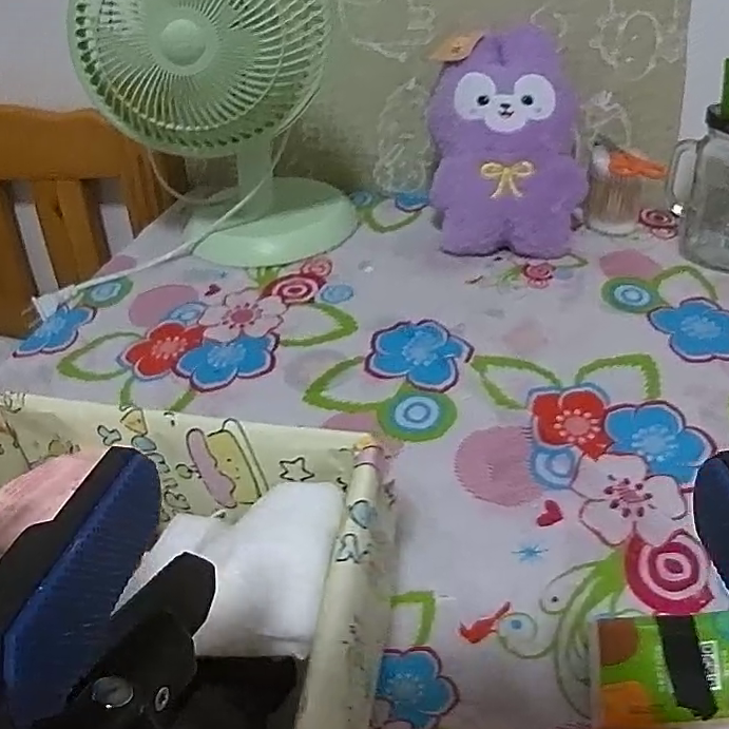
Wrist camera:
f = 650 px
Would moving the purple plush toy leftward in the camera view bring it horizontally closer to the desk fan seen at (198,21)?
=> yes
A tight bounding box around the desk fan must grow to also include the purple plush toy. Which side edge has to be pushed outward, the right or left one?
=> right
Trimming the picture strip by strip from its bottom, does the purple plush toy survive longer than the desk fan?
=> no
